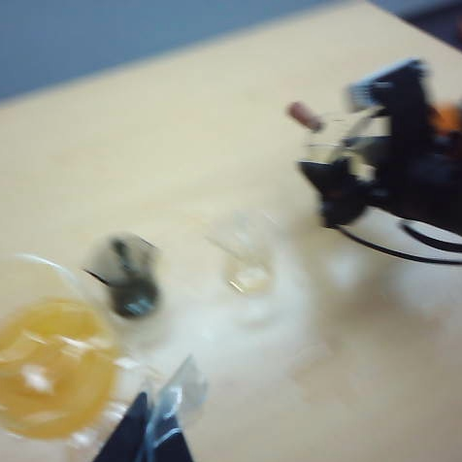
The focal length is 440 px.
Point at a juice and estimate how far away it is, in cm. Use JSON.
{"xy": [47, 369], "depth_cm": 22.9}
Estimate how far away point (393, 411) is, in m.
0.356
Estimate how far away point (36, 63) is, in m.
0.712
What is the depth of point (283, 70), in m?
0.710
